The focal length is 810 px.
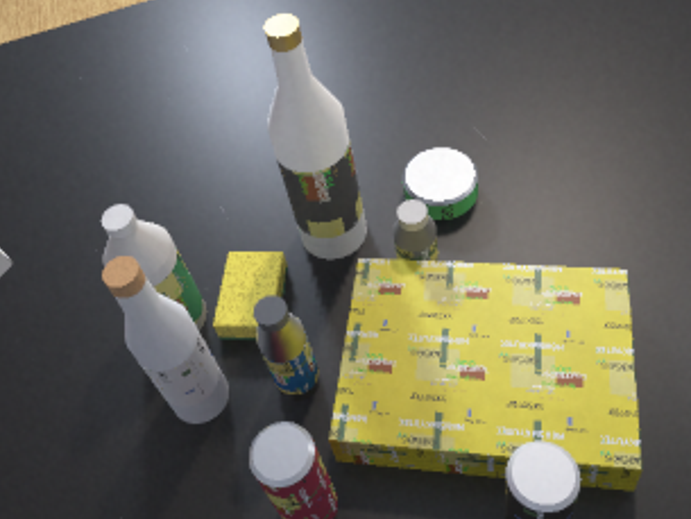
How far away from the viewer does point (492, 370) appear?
747mm

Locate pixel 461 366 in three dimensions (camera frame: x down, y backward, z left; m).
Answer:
(0.098, -0.754, -0.107)

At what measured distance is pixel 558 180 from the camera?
0.923 metres

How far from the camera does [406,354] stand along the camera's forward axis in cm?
76.8

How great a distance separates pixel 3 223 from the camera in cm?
100.7

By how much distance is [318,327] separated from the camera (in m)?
0.858

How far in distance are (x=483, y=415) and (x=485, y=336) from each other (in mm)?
79

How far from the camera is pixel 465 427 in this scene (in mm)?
720

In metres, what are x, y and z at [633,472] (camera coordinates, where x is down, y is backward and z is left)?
(0.176, -0.687, -0.239)

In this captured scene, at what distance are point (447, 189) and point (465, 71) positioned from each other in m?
0.229

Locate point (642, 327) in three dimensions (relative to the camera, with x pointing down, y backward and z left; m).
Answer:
(0.066, -0.807, -0.293)

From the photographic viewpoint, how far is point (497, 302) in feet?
2.578

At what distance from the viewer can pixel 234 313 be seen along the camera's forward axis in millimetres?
847

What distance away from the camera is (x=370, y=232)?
919mm

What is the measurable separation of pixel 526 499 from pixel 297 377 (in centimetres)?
25.6
